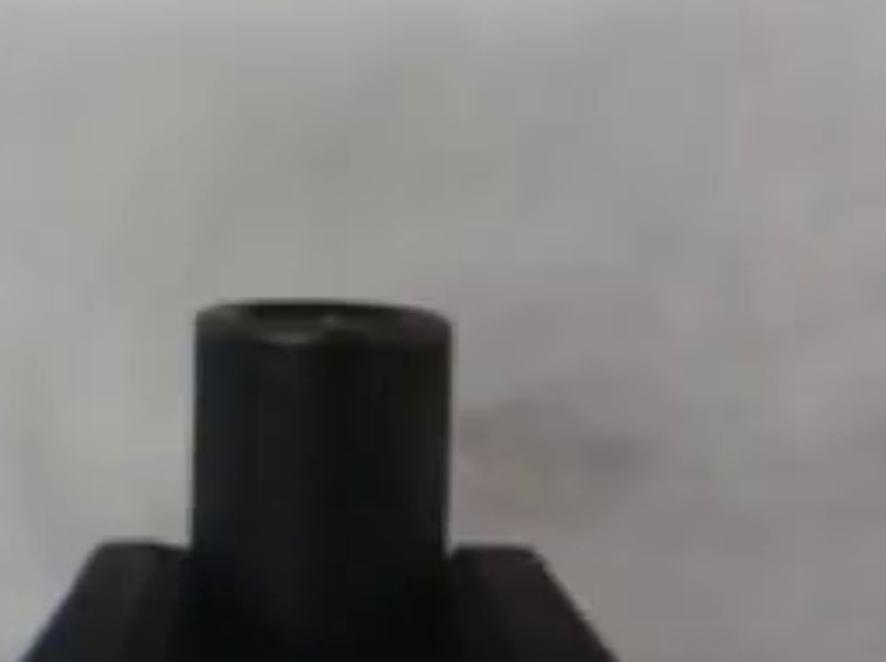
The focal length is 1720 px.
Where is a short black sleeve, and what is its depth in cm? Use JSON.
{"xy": [323, 499], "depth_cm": 10.8}
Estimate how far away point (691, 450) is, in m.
0.17
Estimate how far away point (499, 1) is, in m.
0.16
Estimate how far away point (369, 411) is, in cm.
10.8
